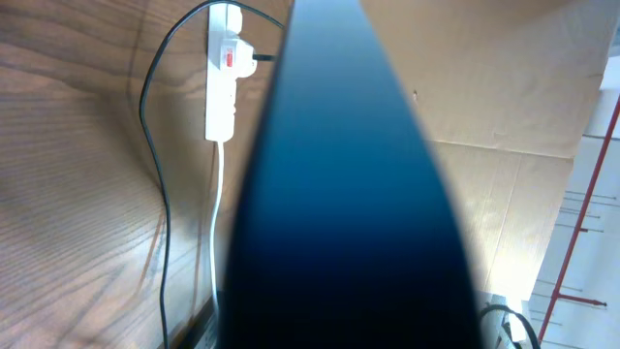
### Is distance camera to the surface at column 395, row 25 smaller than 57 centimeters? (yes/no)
No

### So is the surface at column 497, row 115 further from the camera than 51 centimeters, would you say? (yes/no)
Yes

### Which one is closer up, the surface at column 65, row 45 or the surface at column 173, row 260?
The surface at column 65, row 45

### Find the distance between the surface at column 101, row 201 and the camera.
30.0 centimeters

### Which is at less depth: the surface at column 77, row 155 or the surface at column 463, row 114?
The surface at column 77, row 155

